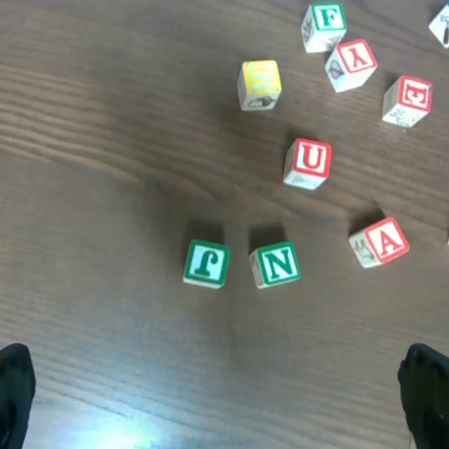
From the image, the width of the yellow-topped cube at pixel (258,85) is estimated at 36 mm.
